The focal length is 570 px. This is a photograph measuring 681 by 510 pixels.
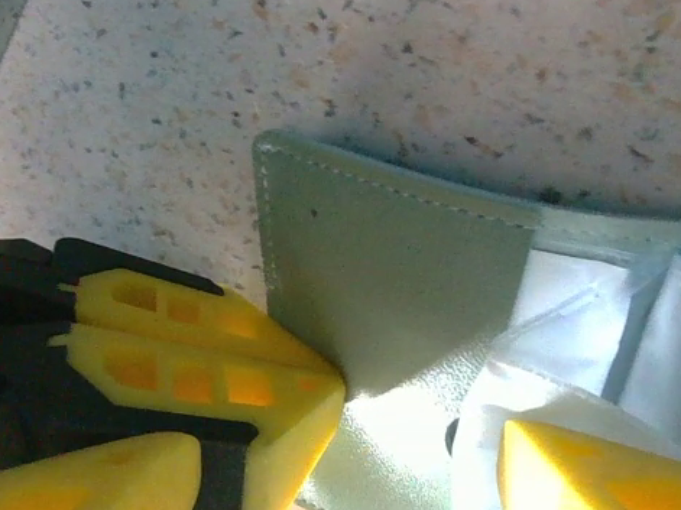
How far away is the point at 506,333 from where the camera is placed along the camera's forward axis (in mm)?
108

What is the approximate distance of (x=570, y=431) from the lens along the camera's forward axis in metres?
0.09

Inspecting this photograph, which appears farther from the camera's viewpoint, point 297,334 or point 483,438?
point 297,334

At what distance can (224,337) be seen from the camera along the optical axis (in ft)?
0.41

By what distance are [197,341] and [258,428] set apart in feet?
0.08

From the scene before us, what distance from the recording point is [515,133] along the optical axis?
10.0 centimetres

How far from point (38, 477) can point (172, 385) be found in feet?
0.11

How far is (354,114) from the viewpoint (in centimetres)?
11.3

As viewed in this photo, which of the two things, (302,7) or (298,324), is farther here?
(298,324)

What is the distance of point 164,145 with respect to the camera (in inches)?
5.49

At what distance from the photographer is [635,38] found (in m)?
0.09

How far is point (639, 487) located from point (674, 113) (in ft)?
0.18

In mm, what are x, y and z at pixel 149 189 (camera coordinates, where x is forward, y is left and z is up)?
(147, 50, 17)

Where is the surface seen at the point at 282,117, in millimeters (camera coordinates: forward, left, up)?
(121, 13, 30)

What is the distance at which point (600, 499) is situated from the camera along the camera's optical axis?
2.59 inches

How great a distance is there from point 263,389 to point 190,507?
1.01 inches

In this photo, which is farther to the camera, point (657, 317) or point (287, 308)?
point (287, 308)

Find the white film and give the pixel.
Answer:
(558,321)
